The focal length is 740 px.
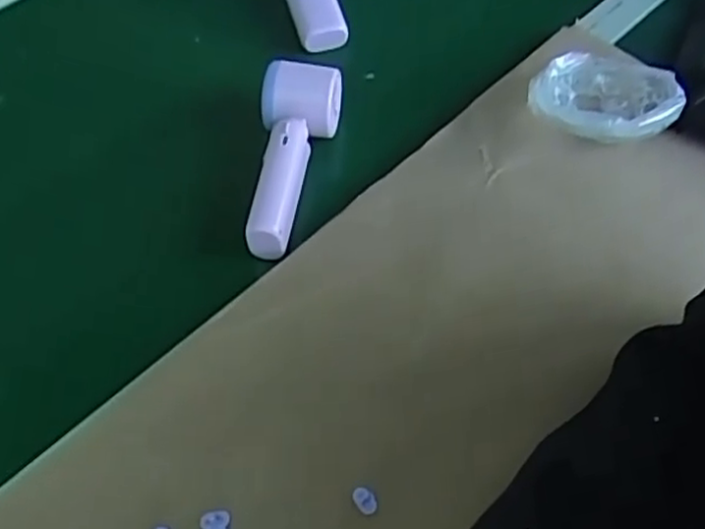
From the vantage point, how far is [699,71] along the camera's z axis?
0.609 m

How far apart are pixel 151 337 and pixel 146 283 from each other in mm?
69

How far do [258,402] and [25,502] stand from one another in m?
0.142

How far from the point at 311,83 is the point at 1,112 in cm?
27.5

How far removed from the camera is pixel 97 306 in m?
0.710

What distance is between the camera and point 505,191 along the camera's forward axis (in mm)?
557

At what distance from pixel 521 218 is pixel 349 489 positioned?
0.241 metres

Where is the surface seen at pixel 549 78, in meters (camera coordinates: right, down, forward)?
(0.154, -0.146, 0.568)

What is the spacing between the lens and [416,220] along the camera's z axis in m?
0.547

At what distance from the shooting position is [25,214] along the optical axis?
25.31 inches

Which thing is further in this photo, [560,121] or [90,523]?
[560,121]

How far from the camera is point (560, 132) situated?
0.573 m

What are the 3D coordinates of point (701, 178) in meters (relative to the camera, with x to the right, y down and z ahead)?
(0.271, -0.067, 0.558)

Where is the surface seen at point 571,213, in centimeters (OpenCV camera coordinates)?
(16.7, -3.9, 55.2)

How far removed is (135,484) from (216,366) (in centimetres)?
8.7

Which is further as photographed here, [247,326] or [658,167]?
[658,167]

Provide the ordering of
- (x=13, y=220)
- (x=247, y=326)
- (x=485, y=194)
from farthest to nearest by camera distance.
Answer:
(x=13, y=220) → (x=485, y=194) → (x=247, y=326)

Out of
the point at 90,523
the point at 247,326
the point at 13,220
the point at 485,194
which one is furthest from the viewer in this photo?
the point at 13,220

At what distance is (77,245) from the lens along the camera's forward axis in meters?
0.664

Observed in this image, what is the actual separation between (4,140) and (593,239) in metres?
0.497

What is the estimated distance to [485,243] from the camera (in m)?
0.547

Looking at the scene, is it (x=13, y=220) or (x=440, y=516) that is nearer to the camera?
(x=440, y=516)

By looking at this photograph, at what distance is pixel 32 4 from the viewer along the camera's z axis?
27.65 inches
